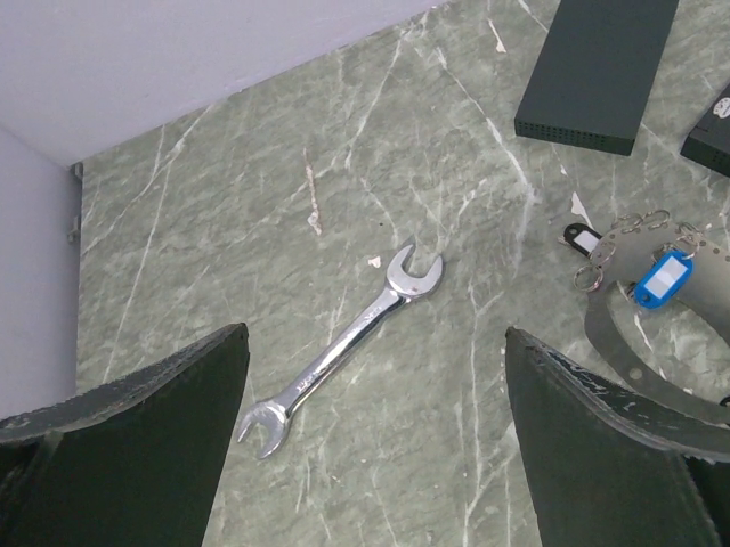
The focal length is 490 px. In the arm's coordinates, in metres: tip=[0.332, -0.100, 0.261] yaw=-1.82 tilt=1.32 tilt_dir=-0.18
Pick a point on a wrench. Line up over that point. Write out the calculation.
Wrench: pixel (270, 413)
Spot straight below the gripper: (470, 431)
Gap right in the image ~ -0.165 m
Gap up in the image ~ 0.018 m
Image right, in the arm's axes = (cos(yaw), sin(yaw)) = (cos(-1.82), sin(-1.82)) = (-0.247, -0.969)
Image up, in the arm's axes = (-sin(yaw), cos(yaw)) = (0.969, -0.247)
Move = gap right * image right + gap up * image up = -0.165 * (-0.247, -0.969) + 0.018 * (0.969, -0.247) = (0.058, 0.155) m
Target = tip + move = (0.332, -0.100) + (0.058, 0.155) = (0.390, 0.055) m
Length of the move = sqrt(0.058**2 + 0.155**2) = 0.165 m
Lined up already (within 0.02 m)? 0.165 >= 0.02, so no
